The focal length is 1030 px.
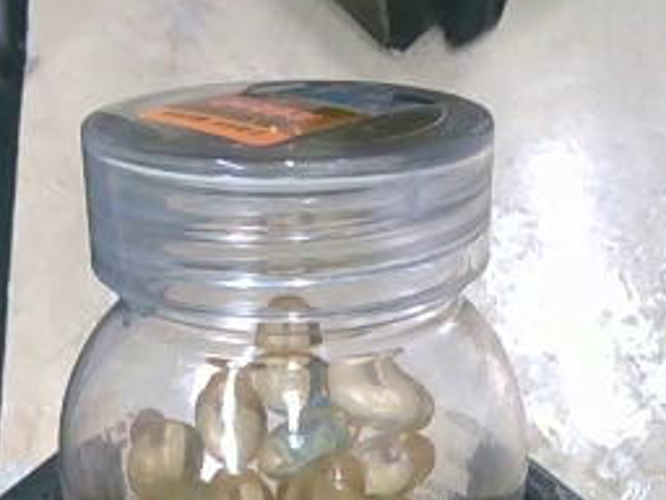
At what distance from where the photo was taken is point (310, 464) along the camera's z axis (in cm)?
9.1

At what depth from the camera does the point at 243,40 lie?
0.418 m

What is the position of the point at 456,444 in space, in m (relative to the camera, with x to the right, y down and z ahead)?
(0.012, 0.019, 0.098)

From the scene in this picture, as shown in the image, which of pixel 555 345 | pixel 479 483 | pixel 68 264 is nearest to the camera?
pixel 479 483

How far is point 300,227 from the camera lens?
0.281 ft

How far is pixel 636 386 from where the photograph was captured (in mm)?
334

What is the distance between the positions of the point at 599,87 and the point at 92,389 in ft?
1.046

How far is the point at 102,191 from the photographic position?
0.306 ft

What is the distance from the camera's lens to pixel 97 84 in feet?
1.376

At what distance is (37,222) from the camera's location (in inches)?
15.53

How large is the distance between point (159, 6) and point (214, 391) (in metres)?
0.364

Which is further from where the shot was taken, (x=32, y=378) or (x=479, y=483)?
(x=32, y=378)

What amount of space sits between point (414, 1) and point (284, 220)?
317mm

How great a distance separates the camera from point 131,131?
0.310 feet

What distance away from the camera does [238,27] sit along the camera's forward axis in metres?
0.422

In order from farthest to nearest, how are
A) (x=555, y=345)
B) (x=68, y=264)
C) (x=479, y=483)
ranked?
1. (x=68, y=264)
2. (x=555, y=345)
3. (x=479, y=483)

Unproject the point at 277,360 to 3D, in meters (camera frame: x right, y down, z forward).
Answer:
(-0.005, 0.010, 0.091)

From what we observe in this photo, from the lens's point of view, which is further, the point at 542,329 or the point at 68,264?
the point at 68,264

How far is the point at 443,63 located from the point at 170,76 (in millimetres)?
108

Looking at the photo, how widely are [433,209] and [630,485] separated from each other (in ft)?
0.848

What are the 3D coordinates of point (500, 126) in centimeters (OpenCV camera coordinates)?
(6.1, -4.5, 38.4)

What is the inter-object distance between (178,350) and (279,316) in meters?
0.011
